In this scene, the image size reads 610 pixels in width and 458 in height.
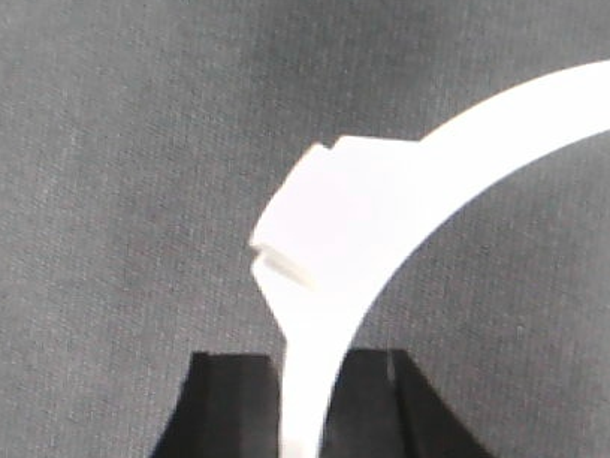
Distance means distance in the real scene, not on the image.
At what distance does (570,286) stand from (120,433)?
0.153 metres

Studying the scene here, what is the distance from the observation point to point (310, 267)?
10.5cm

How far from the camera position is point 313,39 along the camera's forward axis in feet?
0.779

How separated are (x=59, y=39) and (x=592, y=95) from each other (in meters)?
0.193

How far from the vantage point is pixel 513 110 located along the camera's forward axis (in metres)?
0.102

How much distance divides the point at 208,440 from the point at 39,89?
18.4cm

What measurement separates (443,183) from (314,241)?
2.0 centimetres

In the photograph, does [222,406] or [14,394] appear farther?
[14,394]

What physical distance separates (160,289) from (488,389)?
11.1cm

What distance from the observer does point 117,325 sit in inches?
9.67

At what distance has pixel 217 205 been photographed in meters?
0.242

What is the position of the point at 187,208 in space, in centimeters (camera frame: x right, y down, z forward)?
(-3.9, -0.7, 24.3)

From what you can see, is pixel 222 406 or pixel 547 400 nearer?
pixel 222 406

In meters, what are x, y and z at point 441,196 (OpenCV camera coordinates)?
(0.019, -0.004, 0.100)

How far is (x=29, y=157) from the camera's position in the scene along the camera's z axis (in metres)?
0.247

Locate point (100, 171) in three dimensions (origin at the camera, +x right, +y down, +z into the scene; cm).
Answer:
(-6.8, -1.9, 24.5)

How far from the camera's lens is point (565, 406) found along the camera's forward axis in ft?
0.764

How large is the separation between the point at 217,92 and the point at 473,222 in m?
0.093

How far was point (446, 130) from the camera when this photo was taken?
106 mm

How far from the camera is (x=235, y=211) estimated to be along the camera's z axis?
0.241 meters
